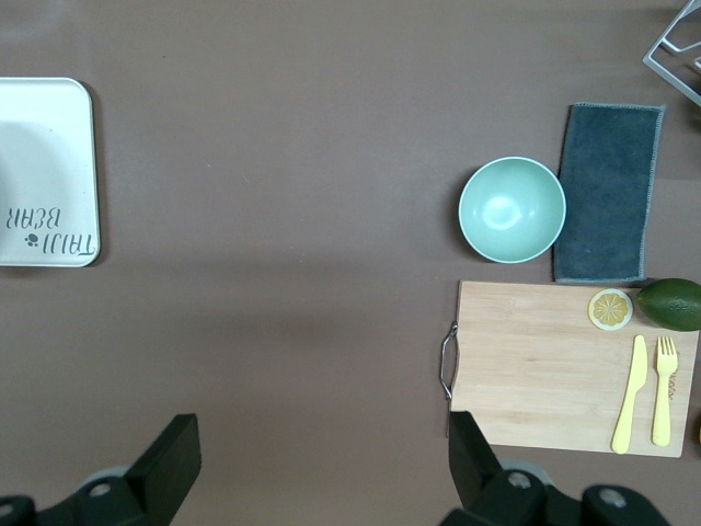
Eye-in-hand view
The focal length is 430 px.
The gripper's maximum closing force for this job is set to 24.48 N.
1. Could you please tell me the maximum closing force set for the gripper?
24.48 N
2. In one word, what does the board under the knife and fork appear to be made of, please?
Wood
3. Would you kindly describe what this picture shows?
A robot gripper is seen above a grey-brown surface holding a white tray with lettering, a mint green bowl, a dark blue cloth, and a light board with a yellow knife and fork, a cut lemon piece and a green fruit resembling an avocado.
4. I'd like the distance from the camera to the wooden cutting board at [548, 361]. (Unit: cm)
Approximately 59.1 centimeters.
5. Is the spot at [507, 410] less than 90 centimeters out from the lens?
Yes.
6. Depth reading at the spot at [469, 271]? (Unit: cm)
Approximately 59.5 centimeters.
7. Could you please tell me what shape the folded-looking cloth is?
The cloth is roughly rectangular.
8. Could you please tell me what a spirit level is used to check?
Whether a surface is level or plumb
9. How far does the spot at [208, 382] lie from the point of view of this shot? (Unit: cm)
Approximately 63.3 centimeters.
